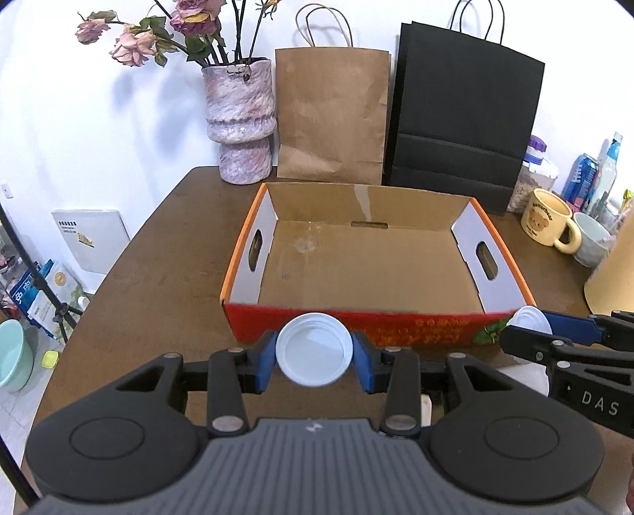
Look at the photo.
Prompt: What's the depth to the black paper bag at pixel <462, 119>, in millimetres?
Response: 411 mm

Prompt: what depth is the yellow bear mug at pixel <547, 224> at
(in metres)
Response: 0.423 m

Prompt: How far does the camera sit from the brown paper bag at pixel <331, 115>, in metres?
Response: 0.488 m

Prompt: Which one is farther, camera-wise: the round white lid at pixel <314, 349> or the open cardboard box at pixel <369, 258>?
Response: the open cardboard box

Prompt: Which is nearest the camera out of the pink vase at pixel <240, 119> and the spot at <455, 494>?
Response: the spot at <455, 494>

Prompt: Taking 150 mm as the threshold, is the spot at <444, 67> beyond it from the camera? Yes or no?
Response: yes

